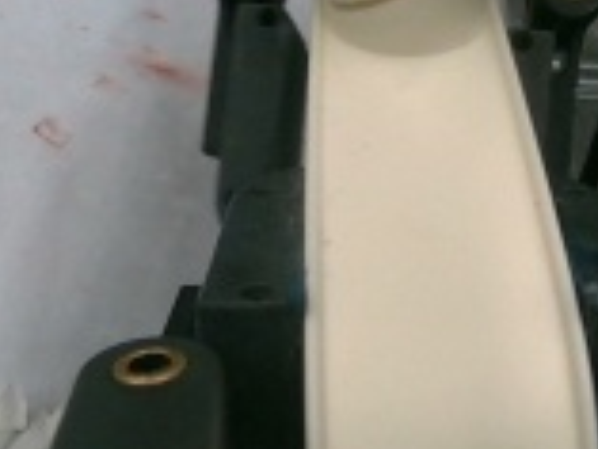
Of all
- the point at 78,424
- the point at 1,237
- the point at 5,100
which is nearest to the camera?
the point at 78,424

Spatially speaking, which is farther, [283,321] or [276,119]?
[276,119]

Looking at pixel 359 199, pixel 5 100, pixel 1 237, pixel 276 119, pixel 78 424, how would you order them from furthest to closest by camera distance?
pixel 5 100, pixel 1 237, pixel 276 119, pixel 359 199, pixel 78 424

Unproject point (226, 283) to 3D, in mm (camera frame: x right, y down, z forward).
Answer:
(-7, 6, 84)

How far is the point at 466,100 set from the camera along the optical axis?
0.10 meters

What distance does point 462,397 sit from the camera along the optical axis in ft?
0.25

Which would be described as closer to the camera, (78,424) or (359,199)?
(78,424)

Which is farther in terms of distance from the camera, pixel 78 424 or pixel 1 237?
pixel 1 237

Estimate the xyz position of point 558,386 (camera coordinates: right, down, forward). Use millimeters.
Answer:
(24, 15, 74)

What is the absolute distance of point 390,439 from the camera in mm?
74

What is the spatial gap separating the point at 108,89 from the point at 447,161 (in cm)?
21.6

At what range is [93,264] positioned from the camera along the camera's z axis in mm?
242

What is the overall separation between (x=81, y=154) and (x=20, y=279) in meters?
0.05

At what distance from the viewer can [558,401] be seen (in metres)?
0.07

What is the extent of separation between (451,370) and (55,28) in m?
0.27

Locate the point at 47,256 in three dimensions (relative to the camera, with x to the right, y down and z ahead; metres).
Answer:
(-0.072, 0.010, 0.244)

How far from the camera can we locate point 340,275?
0.08 meters

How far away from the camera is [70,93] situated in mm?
289

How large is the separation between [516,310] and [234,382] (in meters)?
0.03

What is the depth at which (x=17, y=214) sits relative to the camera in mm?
255

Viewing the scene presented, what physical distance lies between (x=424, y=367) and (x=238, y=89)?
0.07m

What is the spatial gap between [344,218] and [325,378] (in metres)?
0.02

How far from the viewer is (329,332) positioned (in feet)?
0.26
